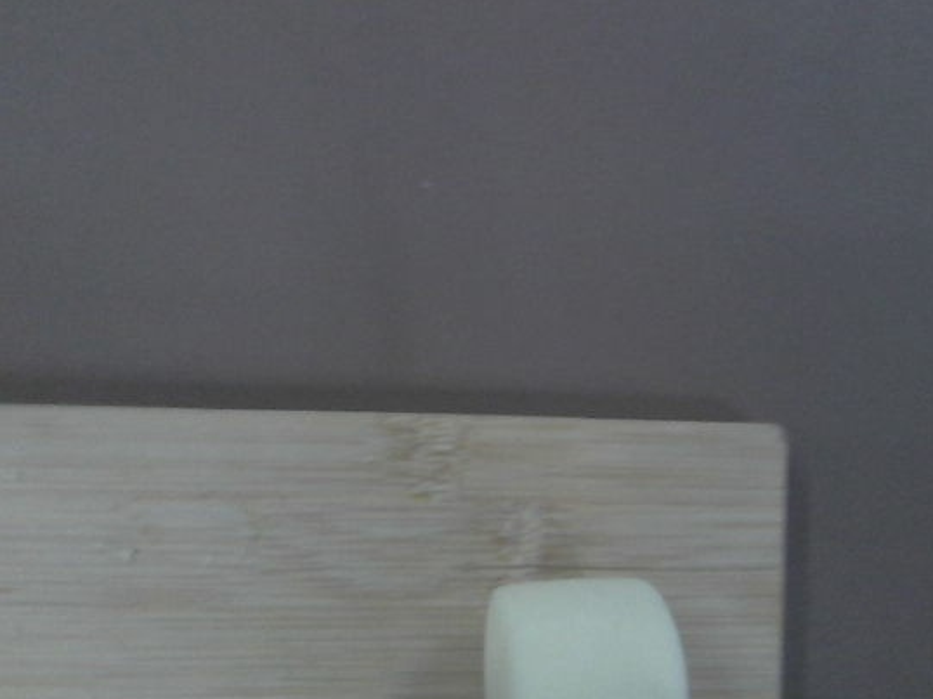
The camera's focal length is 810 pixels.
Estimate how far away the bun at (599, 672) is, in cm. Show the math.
Actual span ≈ 3.6 cm
Opposite edges: (484, 672), (687, 672)
Span in the image = 687 − 484 = 203 px
Depth = focal length × actual span / span in the image = 810 × 3.6 / 203 = 14.4 cm
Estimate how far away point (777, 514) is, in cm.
19.4
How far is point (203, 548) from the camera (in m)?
0.18
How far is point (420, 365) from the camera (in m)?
0.20
